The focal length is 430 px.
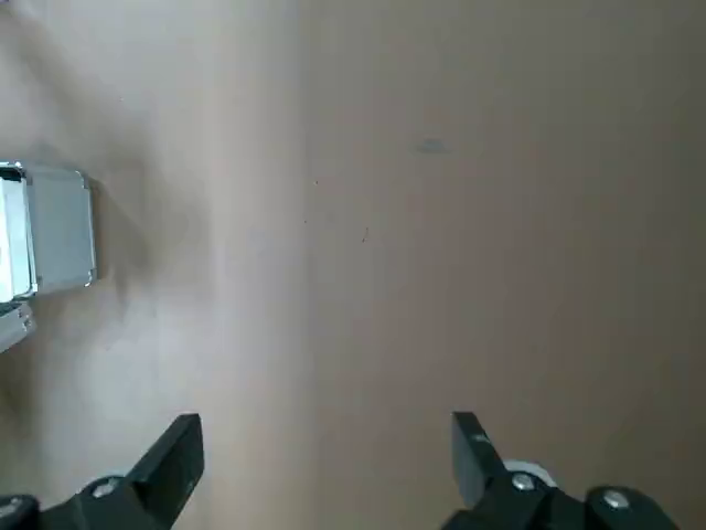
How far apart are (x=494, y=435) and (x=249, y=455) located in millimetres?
363

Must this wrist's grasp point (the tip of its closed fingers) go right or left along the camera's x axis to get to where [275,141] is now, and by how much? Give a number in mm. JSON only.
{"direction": "left", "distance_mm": 100}

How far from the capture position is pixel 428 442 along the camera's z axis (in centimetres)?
62.1

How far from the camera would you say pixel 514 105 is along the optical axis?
0.564 m

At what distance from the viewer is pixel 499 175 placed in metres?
0.576

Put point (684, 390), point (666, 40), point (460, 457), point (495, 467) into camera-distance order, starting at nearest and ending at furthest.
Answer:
1. point (495, 467)
2. point (460, 457)
3. point (666, 40)
4. point (684, 390)

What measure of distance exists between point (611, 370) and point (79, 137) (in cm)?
82.2

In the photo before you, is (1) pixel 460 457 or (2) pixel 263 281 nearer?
(1) pixel 460 457

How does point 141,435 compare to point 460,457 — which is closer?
point 460,457

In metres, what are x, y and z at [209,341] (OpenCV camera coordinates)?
(-0.213, 0.110, 0.624)

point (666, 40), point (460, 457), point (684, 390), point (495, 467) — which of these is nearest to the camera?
point (495, 467)

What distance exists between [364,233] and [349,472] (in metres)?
0.354

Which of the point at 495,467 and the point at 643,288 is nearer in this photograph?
the point at 495,467

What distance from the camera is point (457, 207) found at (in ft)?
1.915

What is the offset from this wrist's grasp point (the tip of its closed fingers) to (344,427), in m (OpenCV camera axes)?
(-0.006, 0.182, 0.470)

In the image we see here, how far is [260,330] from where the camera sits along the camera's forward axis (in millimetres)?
618

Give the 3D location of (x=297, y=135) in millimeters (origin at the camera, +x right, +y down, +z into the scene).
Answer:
(-78, -180, 584)

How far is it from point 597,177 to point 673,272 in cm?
16.8

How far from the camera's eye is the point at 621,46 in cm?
54.9

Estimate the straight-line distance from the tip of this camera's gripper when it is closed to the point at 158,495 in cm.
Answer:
6.3

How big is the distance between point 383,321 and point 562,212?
28.6cm

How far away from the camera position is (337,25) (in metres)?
0.565

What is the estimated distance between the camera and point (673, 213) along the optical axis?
0.569 metres

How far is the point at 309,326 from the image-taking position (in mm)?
613

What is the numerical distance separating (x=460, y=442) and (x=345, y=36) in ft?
1.857

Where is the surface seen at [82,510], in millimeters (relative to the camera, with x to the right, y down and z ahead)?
(-58, 52, 90)

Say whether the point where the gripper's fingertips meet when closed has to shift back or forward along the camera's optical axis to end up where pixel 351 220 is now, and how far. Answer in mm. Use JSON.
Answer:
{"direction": "forward", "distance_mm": 438}
